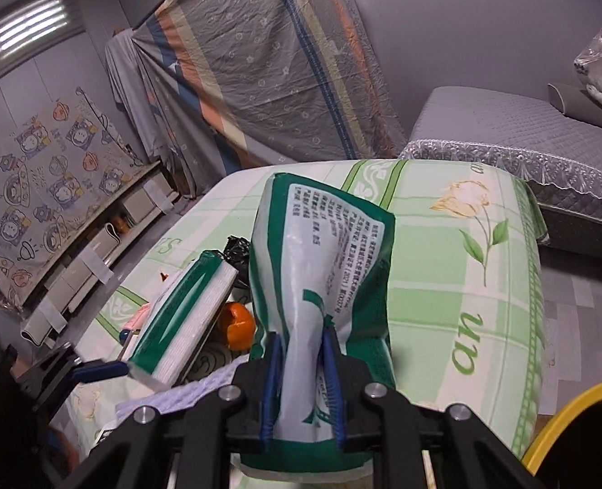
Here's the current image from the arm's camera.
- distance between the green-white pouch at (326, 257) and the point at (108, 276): 239.1 cm.
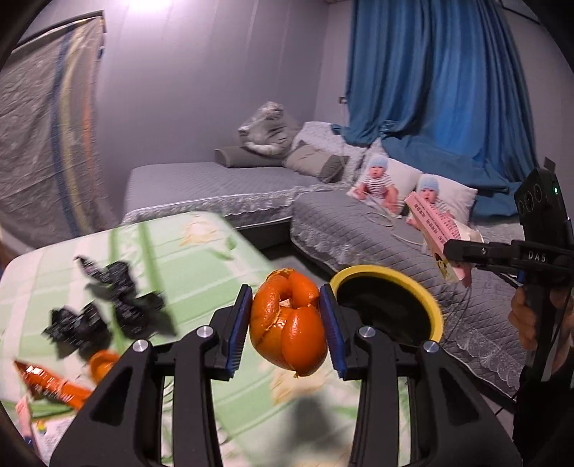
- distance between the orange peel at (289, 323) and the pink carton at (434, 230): 16.6 cm.
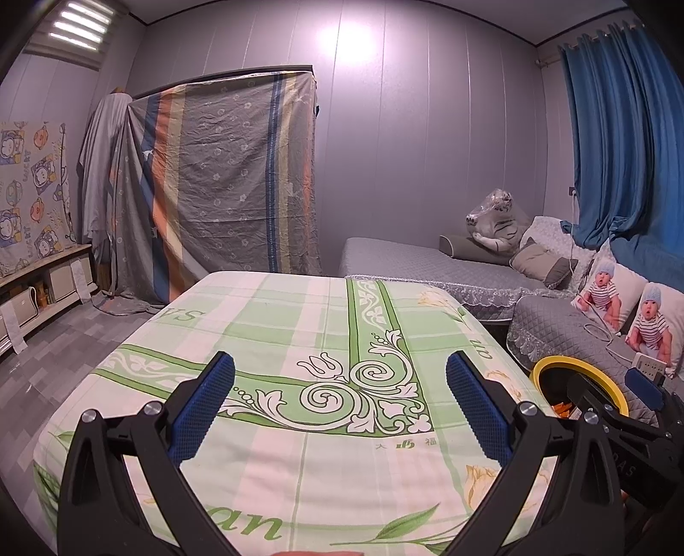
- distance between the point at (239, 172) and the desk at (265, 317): 127.4 cm.
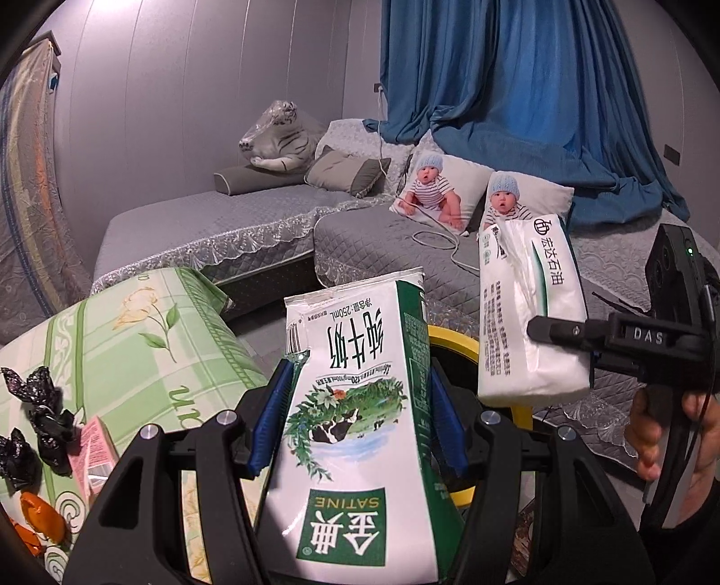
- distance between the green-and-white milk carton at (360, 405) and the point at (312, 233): 112.9 cm.
